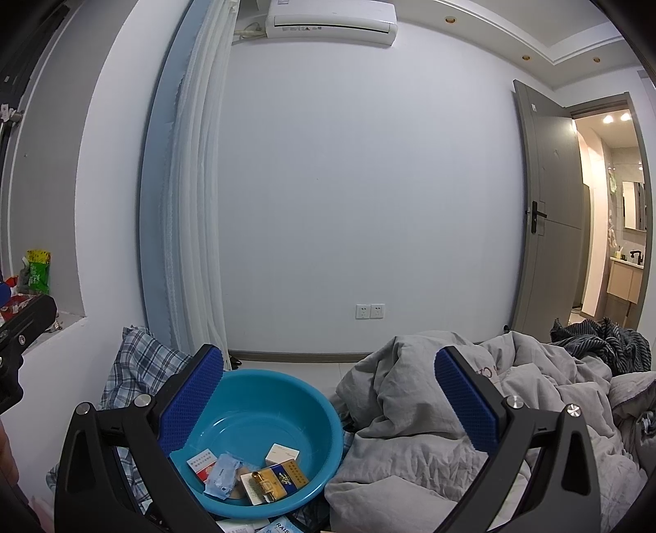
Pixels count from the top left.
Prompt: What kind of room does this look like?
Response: Bedroom

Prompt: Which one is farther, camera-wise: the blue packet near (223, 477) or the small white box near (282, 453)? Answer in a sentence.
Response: That would be the small white box.

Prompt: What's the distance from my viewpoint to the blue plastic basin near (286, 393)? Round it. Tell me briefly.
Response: Around 49 centimeters.

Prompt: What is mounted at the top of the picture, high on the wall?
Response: It is a white air conditioner.

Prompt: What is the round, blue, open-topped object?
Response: A plastic basin

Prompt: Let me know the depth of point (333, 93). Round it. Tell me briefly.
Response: 118 centimeters from the camera.

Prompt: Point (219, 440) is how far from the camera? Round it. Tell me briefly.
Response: About 41 centimeters from the camera.

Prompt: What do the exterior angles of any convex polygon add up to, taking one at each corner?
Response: They always add up to 360 degrees.

